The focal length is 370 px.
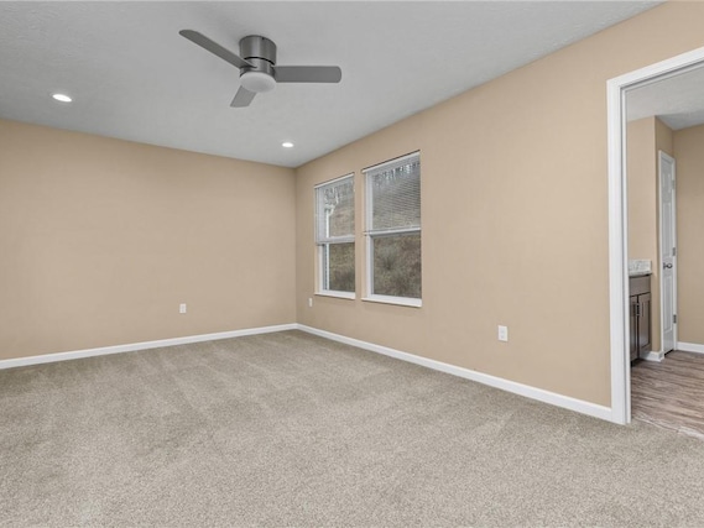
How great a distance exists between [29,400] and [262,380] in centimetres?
174

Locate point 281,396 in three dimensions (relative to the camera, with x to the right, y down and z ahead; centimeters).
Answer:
(-54, 101, 282)

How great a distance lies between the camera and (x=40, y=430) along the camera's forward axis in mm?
2206

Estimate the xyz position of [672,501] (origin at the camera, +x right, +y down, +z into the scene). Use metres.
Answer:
(1.35, 1.00, 1.63)

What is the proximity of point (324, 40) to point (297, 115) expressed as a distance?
1.28 metres

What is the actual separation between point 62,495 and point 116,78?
2794 millimetres

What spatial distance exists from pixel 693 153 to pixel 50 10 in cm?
590

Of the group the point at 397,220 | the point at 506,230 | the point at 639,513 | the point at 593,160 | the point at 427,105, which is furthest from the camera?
the point at 397,220

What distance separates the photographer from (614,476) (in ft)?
5.91

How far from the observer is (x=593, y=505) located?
1.60 m

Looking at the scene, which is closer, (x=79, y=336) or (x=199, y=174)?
(x=79, y=336)

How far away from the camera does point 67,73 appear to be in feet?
8.88

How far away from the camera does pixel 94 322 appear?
4.04 metres

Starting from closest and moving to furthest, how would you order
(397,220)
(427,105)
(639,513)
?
(639,513) < (427,105) < (397,220)

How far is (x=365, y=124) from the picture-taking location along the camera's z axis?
394 centimetres

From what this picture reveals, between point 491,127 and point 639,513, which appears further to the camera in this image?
point 491,127

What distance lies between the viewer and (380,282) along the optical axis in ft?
14.5

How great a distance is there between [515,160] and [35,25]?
10.8 feet

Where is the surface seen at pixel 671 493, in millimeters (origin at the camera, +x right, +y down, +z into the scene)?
(1382, 999, 1684)

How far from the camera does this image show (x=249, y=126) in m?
3.90

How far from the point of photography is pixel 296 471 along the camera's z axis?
5.94ft

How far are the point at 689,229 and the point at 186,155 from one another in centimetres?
594
